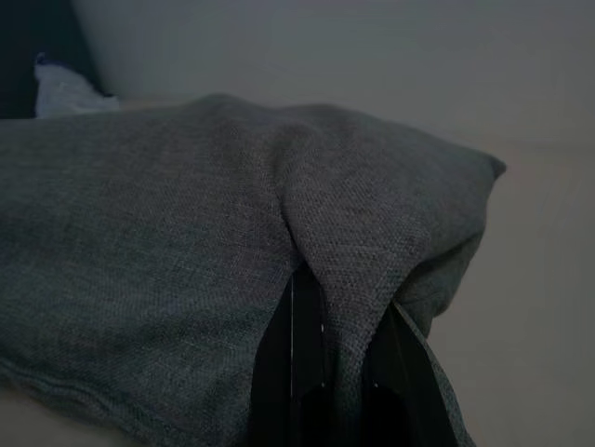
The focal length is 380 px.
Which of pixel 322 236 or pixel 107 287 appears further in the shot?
pixel 107 287

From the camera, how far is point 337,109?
0.501 ft

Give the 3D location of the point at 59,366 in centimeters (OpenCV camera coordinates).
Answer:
(-7.7, 4.7, 12.1)

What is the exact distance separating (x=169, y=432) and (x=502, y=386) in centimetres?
26.5

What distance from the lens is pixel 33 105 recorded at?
0.791m

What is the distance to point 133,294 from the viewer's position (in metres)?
0.117

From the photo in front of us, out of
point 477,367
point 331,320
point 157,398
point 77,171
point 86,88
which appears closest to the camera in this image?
point 331,320

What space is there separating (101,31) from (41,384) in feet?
3.196

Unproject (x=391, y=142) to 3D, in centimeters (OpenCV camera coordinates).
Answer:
(3.4, -2.9, 13.6)

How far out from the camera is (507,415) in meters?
0.258

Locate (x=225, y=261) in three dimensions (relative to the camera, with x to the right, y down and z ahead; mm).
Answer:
(-22, 12, 115)

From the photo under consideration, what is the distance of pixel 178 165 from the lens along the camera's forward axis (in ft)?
0.450

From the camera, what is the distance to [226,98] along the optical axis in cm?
15.8

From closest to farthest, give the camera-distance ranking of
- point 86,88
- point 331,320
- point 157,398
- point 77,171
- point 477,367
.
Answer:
point 331,320 < point 157,398 < point 77,171 < point 477,367 < point 86,88

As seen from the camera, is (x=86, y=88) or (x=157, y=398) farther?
(x=86, y=88)

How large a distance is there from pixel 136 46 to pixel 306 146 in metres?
0.913

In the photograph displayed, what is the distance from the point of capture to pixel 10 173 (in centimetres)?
15.3

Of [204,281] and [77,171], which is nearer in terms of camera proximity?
[204,281]

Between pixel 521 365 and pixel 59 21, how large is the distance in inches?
40.26

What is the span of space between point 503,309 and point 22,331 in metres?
0.359

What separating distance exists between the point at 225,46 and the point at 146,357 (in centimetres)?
81.6

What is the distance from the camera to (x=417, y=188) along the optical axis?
0.113 metres

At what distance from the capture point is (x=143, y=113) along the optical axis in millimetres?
163
